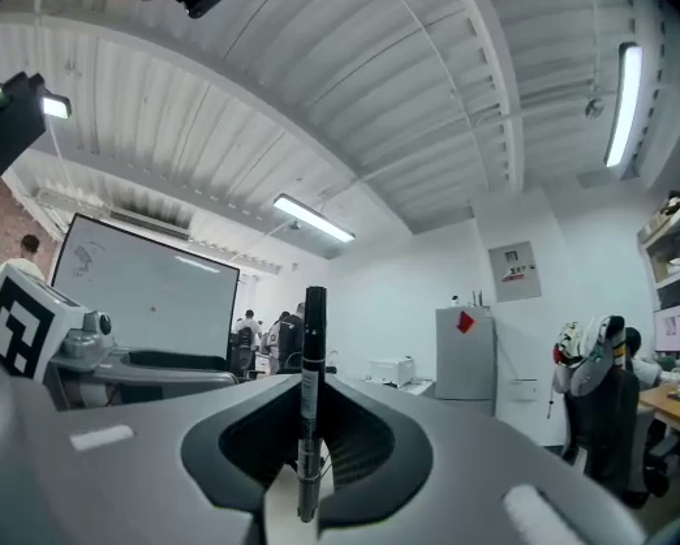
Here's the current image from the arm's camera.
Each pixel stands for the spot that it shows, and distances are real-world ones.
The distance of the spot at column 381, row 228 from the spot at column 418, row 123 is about 1.70 meters.
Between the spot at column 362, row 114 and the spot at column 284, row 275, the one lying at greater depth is the spot at column 284, row 275.
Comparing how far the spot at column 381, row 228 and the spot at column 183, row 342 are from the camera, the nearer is the spot at column 183, row 342.
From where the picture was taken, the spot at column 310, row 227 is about 3.01 meters away.
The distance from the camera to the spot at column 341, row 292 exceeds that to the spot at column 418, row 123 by 1.94 meters.
